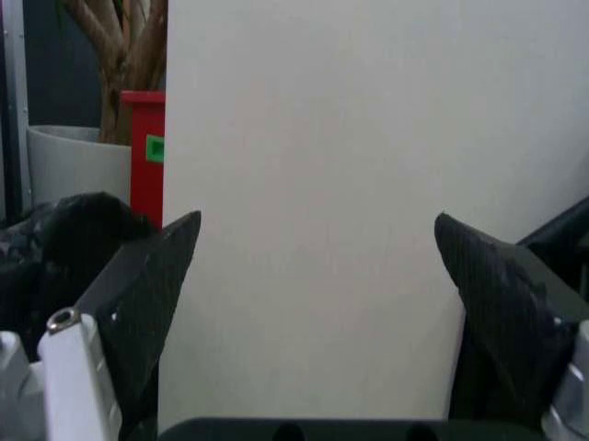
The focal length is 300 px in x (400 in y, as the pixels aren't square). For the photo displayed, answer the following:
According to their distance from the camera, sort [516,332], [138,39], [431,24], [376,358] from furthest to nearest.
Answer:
1. [138,39]
2. [376,358]
3. [431,24]
4. [516,332]

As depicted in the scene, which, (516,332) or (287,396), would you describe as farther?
(287,396)

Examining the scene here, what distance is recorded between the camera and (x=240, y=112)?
417mm

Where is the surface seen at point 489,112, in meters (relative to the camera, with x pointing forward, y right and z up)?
(0.363, 0.241, 0.101)

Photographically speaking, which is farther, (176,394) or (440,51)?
(176,394)

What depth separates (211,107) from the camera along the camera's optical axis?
423 mm

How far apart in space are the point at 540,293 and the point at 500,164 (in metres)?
0.357

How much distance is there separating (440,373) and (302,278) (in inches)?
8.58

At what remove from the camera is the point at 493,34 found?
0.351 meters

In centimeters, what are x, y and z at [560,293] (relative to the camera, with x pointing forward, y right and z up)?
(7.6, 6.9, -1.4)

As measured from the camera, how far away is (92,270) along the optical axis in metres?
0.444

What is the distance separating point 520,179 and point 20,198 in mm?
1129

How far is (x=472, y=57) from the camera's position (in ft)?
1.174

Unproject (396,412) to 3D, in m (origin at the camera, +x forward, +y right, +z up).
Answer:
(0.433, 0.151, -0.210)

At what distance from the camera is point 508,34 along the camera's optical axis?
0.348 m

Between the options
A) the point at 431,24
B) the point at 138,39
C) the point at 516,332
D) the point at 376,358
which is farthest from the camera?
the point at 138,39

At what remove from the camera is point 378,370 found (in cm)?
43.1

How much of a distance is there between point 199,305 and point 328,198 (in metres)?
0.240

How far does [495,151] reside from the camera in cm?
36.7

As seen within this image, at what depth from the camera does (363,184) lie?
0.401 m

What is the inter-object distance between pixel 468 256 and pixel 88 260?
49.9cm

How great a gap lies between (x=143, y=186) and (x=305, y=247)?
397 mm

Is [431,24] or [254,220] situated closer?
[431,24]
